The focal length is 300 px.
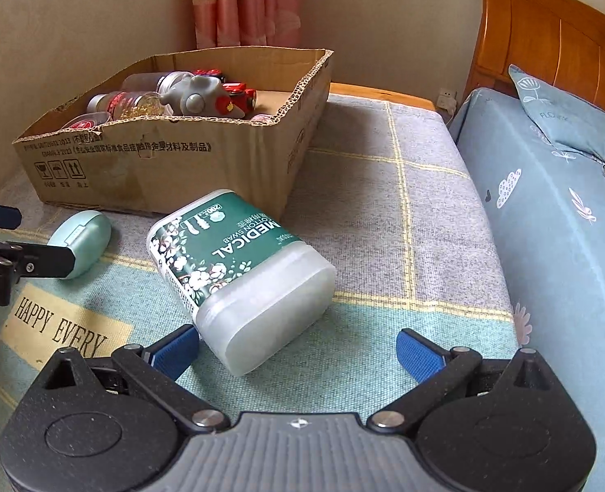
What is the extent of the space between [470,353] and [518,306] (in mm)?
631

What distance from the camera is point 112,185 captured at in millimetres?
190

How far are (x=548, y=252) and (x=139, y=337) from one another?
67.4 centimetres

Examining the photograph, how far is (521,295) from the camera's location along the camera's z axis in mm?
541

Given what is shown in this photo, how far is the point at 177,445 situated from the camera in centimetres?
4.5

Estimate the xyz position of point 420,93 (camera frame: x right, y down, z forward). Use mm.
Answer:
(541, -703, 1203)

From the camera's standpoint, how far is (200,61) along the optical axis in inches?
13.29

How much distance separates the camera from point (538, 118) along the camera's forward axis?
0.715m

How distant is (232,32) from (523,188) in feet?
2.613

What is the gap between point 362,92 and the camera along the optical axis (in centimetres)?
40.0

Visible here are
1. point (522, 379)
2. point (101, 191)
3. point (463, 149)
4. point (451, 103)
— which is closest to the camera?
point (522, 379)

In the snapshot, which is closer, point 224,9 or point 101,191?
point 101,191

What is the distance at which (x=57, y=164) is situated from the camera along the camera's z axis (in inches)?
7.13

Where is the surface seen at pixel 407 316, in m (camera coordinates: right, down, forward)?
(0.059, 0.039, 0.163)

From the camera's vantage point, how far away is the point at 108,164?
17.6cm

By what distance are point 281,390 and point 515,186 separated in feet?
2.574

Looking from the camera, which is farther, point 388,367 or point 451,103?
point 451,103

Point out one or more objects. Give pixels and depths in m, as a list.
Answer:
- cotton swab tub (243,279): 0.123 m
- bed (555,232): 0.457 m
